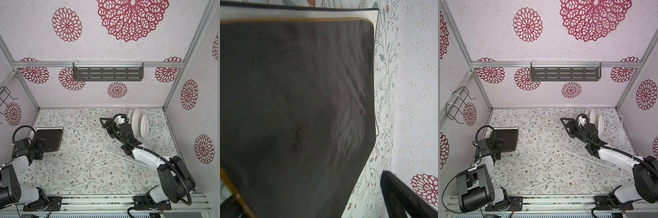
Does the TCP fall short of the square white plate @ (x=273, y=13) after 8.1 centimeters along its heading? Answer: No.
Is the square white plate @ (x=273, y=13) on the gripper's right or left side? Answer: Left.
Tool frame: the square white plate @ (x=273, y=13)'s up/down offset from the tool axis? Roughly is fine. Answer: 11 centimeters up.
